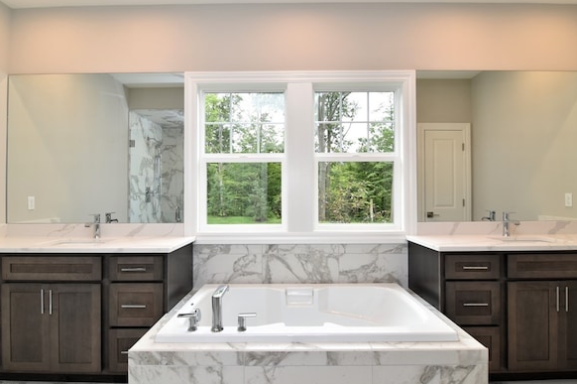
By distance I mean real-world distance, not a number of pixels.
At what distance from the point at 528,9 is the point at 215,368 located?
3.34m

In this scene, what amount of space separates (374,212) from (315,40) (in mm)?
1433

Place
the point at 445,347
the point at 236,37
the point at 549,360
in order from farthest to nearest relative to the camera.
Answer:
1. the point at 236,37
2. the point at 549,360
3. the point at 445,347

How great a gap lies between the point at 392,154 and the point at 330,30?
108cm

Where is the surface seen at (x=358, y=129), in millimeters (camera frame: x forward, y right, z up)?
(2756, 567, 508)

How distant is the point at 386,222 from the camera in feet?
9.00

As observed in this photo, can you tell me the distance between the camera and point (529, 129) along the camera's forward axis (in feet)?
8.83

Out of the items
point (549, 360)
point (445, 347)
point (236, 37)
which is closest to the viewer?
point (445, 347)

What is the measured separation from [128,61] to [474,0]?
272 cm

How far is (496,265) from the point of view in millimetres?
2119

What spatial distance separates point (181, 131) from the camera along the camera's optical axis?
8.72 feet

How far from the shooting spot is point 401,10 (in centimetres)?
264

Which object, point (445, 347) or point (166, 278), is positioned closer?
point (445, 347)

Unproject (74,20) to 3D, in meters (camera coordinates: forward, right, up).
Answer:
(2.65, -1.68, 1.35)

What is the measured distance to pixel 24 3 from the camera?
2.61m

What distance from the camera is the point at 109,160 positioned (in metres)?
2.67

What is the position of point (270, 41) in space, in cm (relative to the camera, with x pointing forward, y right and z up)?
(263, -14, 117)

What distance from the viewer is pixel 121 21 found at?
8.66ft

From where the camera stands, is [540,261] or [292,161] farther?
[292,161]

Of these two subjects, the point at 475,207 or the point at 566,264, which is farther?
the point at 475,207

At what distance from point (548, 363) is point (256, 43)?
294 cm

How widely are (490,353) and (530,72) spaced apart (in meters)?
2.12

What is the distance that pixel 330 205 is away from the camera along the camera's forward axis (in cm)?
274
